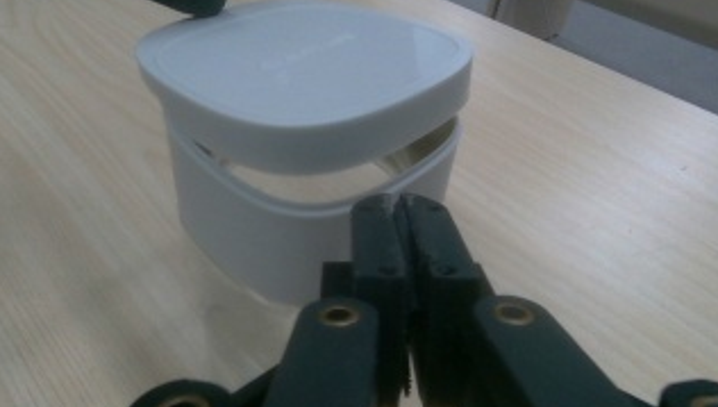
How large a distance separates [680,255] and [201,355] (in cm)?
24.2

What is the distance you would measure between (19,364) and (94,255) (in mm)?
55

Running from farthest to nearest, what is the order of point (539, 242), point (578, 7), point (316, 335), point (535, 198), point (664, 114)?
point (578, 7), point (664, 114), point (535, 198), point (539, 242), point (316, 335)

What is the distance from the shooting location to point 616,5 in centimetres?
136.1

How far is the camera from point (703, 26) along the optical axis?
1256 mm

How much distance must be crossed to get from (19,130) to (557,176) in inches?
12.52

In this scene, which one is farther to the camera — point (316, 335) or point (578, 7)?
point (578, 7)

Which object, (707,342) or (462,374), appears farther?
(707,342)

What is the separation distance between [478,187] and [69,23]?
0.337 m

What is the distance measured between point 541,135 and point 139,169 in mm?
251

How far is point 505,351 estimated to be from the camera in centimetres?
6.0

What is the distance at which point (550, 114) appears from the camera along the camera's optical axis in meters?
0.352

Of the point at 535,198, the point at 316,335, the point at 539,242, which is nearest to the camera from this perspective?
the point at 316,335

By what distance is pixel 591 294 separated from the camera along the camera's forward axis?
0.235m

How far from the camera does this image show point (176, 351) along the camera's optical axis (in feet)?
0.629

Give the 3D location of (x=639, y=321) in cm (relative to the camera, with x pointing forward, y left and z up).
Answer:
(22.6, -12.8, -5.4)

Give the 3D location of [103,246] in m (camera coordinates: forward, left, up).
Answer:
(0.225, 0.118, -0.020)

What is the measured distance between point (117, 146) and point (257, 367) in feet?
0.537

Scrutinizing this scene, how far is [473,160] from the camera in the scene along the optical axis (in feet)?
0.997

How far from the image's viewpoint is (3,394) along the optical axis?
0.172m

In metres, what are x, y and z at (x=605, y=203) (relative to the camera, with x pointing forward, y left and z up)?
(0.286, -0.142, 0.000)

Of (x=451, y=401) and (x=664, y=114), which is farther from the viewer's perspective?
(x=664, y=114)

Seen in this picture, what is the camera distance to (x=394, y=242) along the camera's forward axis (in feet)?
0.284
